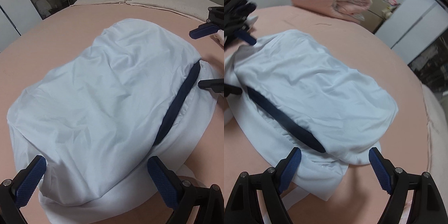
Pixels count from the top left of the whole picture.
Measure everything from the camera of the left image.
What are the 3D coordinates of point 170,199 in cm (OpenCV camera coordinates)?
(4.3, 5.9, 6.3)

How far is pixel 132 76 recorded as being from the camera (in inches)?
6.41

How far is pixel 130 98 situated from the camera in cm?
15.1

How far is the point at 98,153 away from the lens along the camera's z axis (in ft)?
0.413

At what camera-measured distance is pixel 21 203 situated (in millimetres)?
49

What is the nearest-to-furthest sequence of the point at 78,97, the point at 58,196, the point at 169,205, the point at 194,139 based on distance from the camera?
the point at 169,205 < the point at 58,196 < the point at 194,139 < the point at 78,97

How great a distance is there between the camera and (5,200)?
3.5cm

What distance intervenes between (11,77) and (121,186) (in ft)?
1.572

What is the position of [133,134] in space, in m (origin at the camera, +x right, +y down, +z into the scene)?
(0.023, 0.024, 0.132)

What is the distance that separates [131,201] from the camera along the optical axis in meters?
0.106

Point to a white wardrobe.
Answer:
(3,5)

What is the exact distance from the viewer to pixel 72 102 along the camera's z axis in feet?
0.538

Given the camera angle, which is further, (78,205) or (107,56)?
(107,56)

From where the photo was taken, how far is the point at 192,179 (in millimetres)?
109

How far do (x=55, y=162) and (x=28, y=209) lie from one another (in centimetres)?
12.0

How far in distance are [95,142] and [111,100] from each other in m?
0.054

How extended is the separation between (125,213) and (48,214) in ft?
0.303

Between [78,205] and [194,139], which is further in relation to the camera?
[194,139]
